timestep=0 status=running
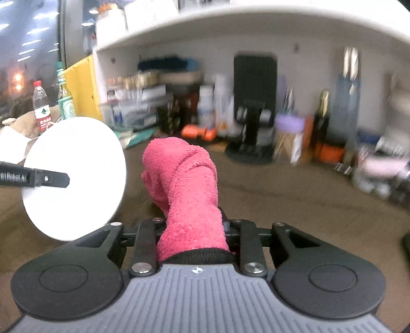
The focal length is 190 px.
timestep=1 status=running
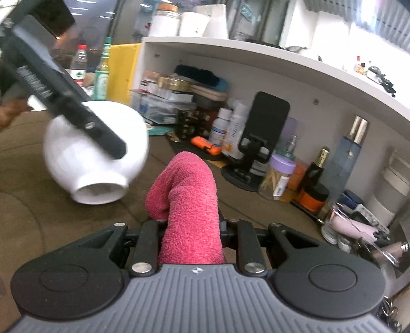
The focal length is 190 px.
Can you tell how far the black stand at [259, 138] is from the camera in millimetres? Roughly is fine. about 320 millimeters
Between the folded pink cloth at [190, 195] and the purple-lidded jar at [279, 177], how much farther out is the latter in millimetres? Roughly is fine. about 192 millimeters
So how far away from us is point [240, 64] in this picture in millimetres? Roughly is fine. about 454 millimeters
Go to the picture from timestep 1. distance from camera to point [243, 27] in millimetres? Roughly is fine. about 1542 millimeters
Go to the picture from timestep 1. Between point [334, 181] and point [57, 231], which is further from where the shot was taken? point [334, 181]
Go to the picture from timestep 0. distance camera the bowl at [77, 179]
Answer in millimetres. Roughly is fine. about 169 millimeters
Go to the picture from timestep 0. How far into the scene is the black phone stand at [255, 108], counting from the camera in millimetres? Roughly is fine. about 270 millimeters
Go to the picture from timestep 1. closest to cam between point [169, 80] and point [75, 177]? point [75, 177]
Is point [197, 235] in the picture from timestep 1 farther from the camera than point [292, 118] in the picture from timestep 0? no
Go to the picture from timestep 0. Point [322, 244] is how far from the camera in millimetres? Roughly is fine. about 63 millimeters
